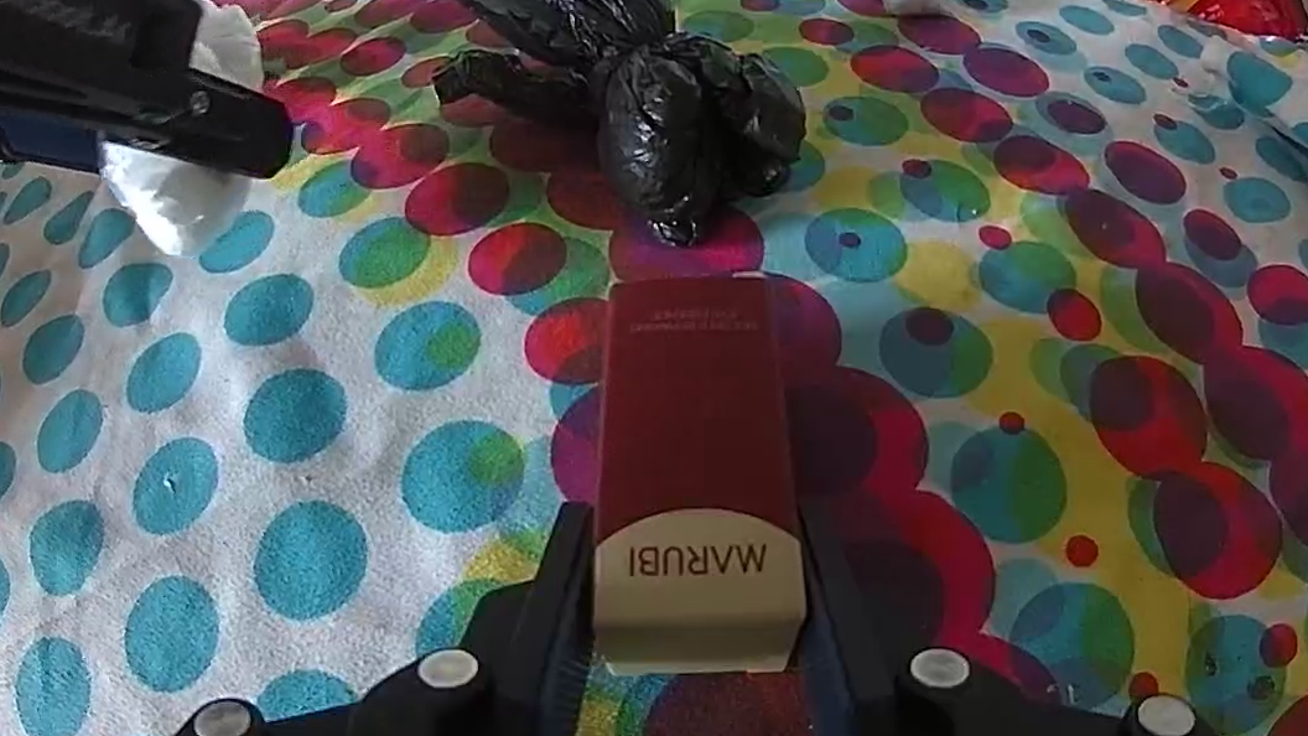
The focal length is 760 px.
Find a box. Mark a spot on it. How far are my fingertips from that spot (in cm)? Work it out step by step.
Where the fingertips would meet: pixel (693, 532), depth ≈ 12.9 cm
Box: pixel (699, 564), depth ≈ 9.8 cm
Forward = object depth - fingertip depth = 9.8 - 12.9 = -3.1 cm
Right of the fingertips ≈ 0.0 cm
Down from the fingertips ≈ -0.4 cm
Straight-line distance = √(forward² + right² + down²) = √((-3.1)² + 0.0² + (-0.4)²) = 3.1 cm
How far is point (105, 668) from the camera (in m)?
0.11
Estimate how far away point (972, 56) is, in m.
0.23
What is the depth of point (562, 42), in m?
0.20
